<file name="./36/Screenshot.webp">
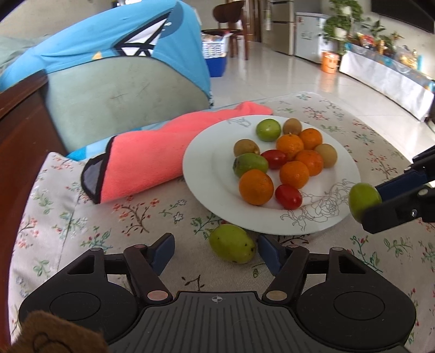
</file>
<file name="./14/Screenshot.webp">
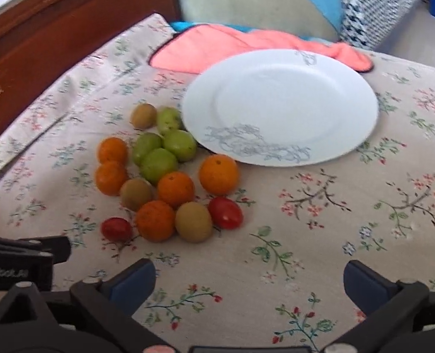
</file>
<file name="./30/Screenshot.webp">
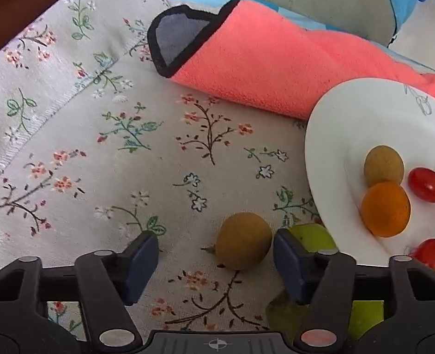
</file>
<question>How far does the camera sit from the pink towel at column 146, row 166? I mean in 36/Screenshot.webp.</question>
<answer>Somewhere near 21.9 centimetres.</answer>
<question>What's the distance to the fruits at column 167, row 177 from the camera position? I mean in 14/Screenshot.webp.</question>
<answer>24.6 centimetres or so.</answer>
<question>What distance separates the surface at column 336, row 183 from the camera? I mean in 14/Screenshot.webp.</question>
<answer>It's 24.1 centimetres away.</answer>
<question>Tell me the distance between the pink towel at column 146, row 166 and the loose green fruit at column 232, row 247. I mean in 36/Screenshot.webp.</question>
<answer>Roughly 13.7 centimetres in a straight line.</answer>
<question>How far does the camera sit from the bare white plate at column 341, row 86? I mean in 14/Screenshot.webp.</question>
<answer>Maybe 31.8 centimetres.</answer>
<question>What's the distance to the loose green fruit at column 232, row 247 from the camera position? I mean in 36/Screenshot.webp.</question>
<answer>Roughly 14.3 centimetres from the viewpoint.</answer>
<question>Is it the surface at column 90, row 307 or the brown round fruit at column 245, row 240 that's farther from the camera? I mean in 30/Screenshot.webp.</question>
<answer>The brown round fruit at column 245, row 240 lies farther out.</answer>
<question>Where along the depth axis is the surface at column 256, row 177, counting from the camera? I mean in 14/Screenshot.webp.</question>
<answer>Looks like 25.9 centimetres.</answer>
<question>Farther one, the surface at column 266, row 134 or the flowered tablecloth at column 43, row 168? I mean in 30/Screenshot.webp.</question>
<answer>The surface at column 266, row 134 is further away.</answer>
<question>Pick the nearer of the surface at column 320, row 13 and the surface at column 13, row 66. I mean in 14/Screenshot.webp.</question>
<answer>The closer one is the surface at column 13, row 66.</answer>
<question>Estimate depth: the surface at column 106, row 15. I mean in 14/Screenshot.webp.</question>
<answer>43.7 centimetres or so.</answer>
